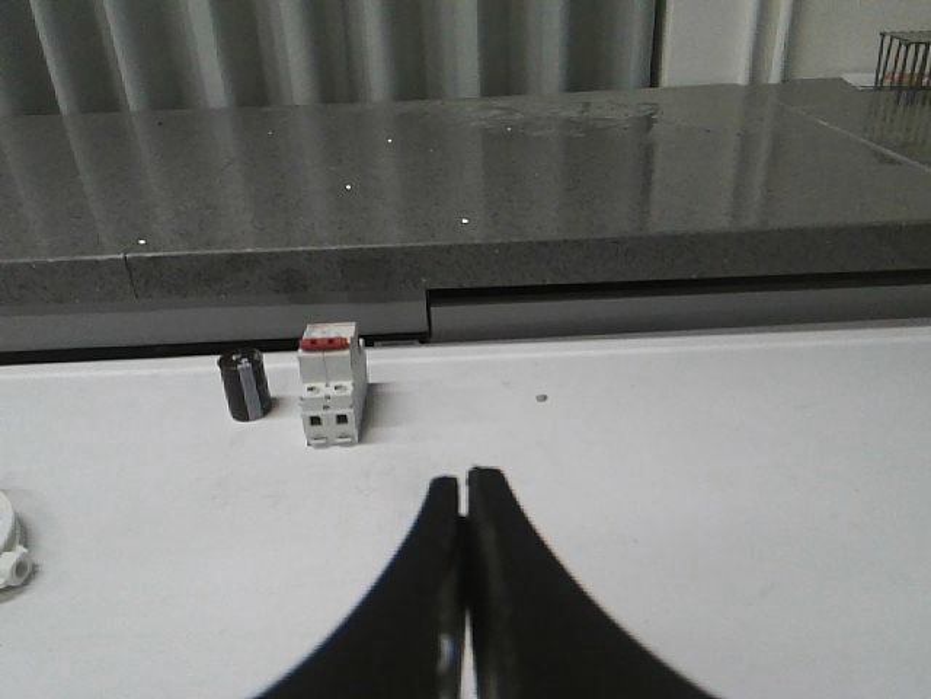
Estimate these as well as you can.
[request] Tell me how wide the black cylinder near x=240, y=364 is. In cm, please.
[reply] ~2.8 cm
[request] Depth to the black cylinder near x=240, y=364, please. In cm, please.
[reply] ~49.5 cm
[request] Next: overall length of the black cylinder near x=240, y=364. In cm, please.
[reply] ~5.0 cm
